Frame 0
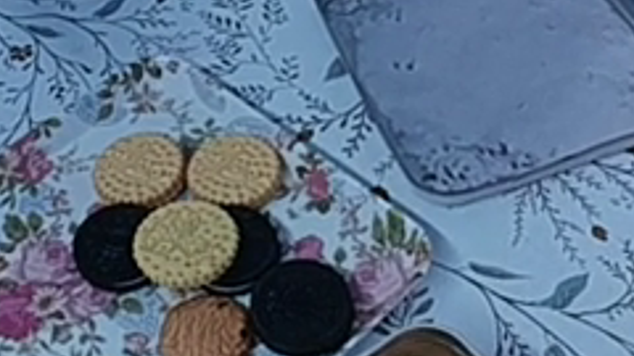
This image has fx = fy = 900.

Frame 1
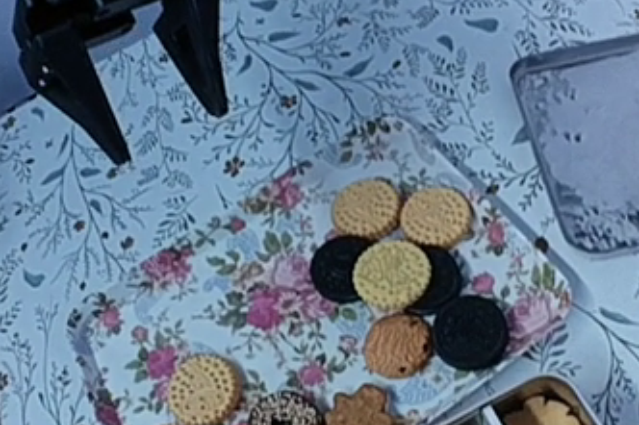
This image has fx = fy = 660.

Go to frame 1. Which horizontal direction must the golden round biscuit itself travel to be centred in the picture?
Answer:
Left
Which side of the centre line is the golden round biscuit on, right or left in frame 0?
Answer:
Left
